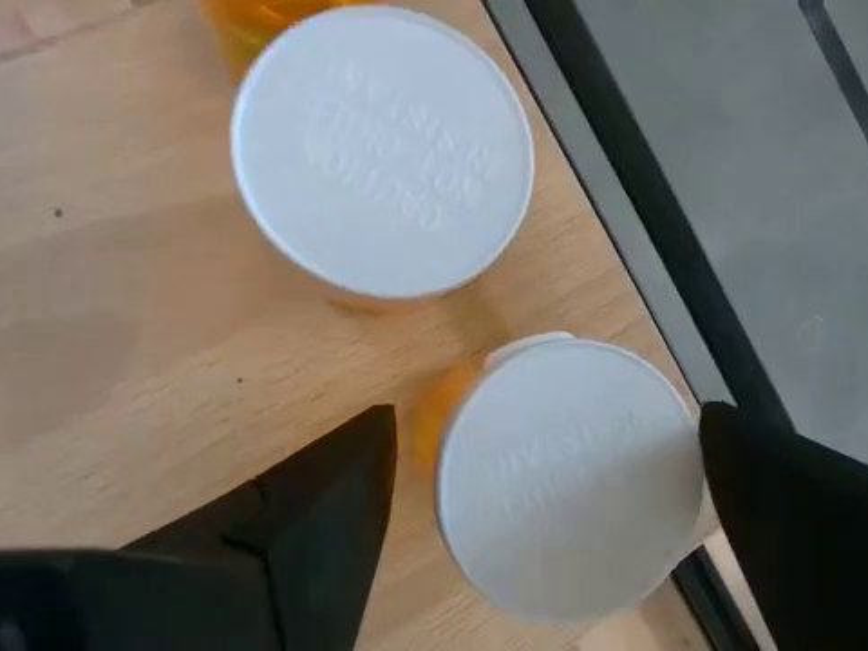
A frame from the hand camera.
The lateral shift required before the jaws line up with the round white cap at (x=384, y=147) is 2.8 cm left.
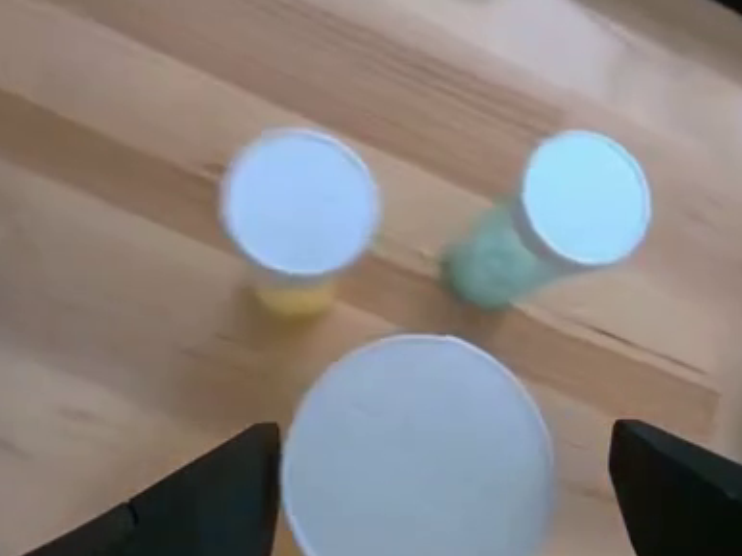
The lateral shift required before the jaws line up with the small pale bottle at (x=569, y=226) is 2.0 cm right.
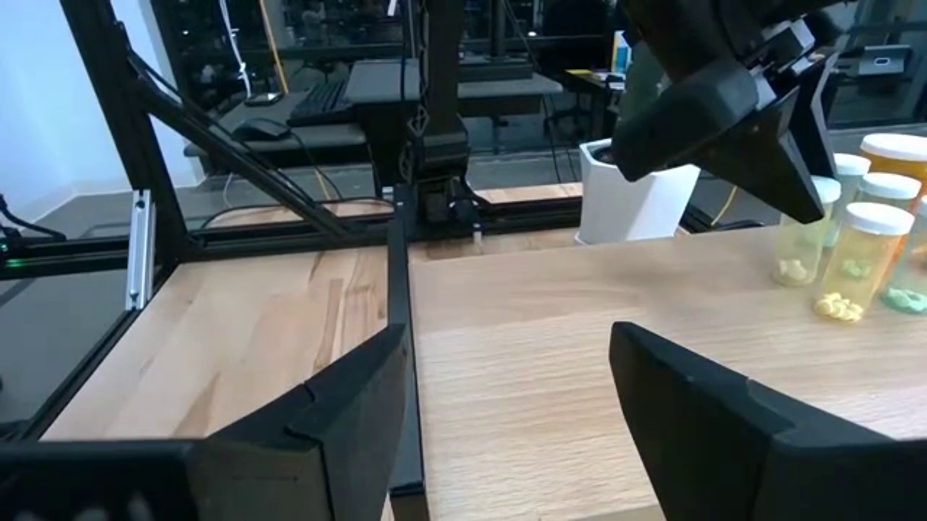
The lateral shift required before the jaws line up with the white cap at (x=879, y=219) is 18.3 cm right.
